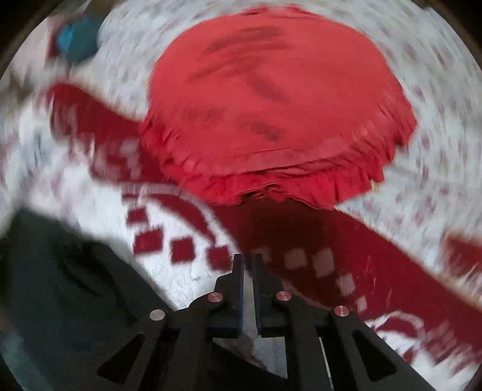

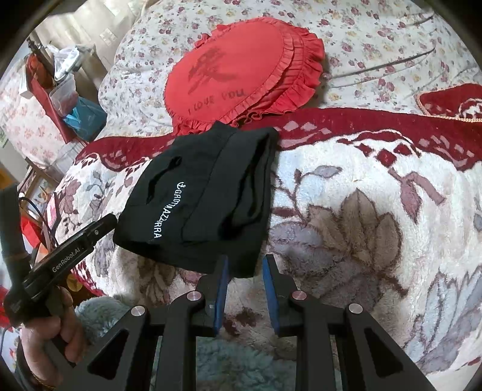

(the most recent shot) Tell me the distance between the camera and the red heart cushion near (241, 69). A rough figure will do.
29 centimetres
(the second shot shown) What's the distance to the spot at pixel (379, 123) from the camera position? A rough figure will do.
19 centimetres
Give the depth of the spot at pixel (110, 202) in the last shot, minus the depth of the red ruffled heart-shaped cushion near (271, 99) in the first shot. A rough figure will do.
21 centimetres
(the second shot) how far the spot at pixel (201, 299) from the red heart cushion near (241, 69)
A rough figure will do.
38 centimetres
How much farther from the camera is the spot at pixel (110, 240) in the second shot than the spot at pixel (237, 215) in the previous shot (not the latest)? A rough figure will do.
10 centimetres
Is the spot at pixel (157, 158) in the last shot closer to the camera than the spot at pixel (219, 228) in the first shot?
no
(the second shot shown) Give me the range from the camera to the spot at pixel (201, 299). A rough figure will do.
8 centimetres
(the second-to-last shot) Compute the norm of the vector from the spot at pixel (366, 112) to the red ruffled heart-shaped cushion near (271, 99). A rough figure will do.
11 centimetres
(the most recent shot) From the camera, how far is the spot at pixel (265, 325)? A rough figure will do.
14 centimetres
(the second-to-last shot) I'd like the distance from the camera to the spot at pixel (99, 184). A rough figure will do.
17 centimetres
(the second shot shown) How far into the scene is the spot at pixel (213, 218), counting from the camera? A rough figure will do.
16 centimetres
